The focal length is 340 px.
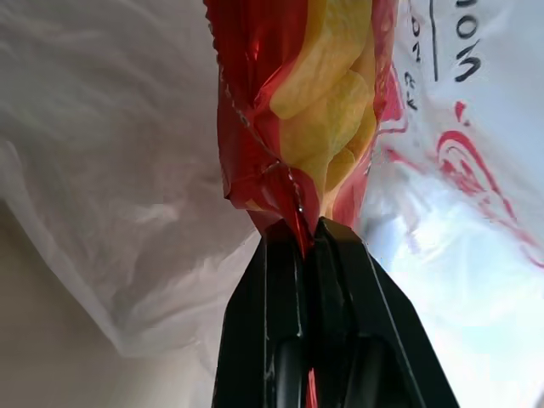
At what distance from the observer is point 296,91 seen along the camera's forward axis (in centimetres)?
7.3

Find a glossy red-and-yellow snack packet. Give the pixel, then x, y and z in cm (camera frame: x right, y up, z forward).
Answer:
(309, 93), at (0.9, 2.5, 7.5)

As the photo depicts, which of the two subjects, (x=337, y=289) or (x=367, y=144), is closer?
(x=337, y=289)

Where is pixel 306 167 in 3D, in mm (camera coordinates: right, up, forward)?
(9, 8, 74)

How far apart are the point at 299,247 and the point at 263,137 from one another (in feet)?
0.083

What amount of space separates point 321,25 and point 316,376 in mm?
72

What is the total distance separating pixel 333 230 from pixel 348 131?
0.089ft

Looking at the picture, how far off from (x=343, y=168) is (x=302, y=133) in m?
0.020

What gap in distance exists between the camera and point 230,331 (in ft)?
0.198

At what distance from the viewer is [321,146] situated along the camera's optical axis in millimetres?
77

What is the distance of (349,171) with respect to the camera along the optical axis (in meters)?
0.092

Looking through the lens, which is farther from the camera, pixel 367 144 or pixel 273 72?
pixel 367 144

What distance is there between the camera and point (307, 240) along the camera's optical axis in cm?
7.5

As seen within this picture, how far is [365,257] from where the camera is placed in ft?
0.231

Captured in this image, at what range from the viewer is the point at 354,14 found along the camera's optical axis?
77 millimetres

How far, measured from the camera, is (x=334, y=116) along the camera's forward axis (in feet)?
0.263

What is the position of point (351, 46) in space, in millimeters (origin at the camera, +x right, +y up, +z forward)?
(20, 37, 79)
